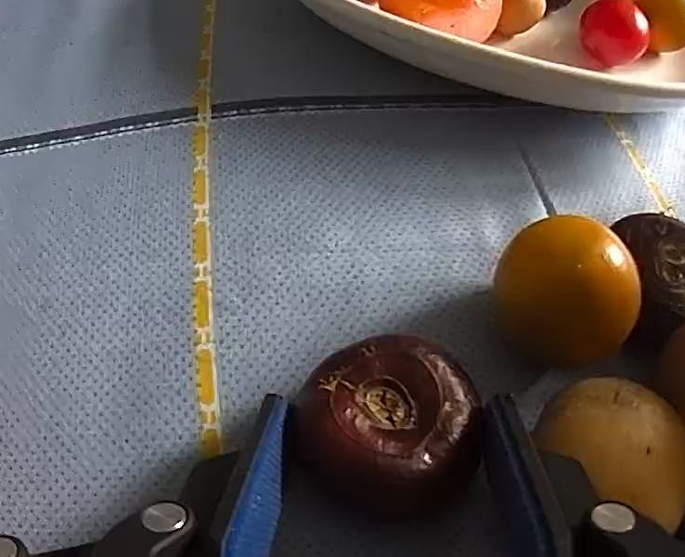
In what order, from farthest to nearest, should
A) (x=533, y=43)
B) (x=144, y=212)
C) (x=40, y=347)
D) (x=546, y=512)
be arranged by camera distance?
(x=533, y=43) → (x=144, y=212) → (x=40, y=347) → (x=546, y=512)

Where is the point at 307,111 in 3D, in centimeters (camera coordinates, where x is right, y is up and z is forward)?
(-1.3, 5.8, 19.3)

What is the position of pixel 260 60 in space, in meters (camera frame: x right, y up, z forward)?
(-0.033, 0.084, 0.208)

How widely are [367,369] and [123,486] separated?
0.06m

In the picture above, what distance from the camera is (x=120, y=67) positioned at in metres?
0.20

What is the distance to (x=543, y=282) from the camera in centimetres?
12.3

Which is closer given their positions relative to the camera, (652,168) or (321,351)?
(321,351)

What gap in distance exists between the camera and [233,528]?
78 mm

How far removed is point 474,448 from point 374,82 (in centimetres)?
14.3

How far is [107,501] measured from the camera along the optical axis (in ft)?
0.39

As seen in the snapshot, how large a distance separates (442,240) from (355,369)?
5.9 centimetres

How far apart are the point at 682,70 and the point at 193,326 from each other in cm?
23.3

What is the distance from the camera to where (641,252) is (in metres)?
0.14

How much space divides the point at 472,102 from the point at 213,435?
5.85 inches

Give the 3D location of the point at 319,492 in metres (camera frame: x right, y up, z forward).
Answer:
(-0.006, -0.049, 0.124)

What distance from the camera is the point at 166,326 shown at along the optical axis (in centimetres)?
14.5

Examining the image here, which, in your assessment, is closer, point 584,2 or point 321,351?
point 321,351

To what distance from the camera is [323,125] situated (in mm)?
189

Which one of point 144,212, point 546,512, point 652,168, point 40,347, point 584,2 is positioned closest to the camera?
point 546,512

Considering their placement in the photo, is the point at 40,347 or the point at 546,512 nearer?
the point at 546,512

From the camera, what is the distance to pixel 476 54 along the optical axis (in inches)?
6.36

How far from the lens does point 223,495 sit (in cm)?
8.7

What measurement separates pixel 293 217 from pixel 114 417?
0.248 ft
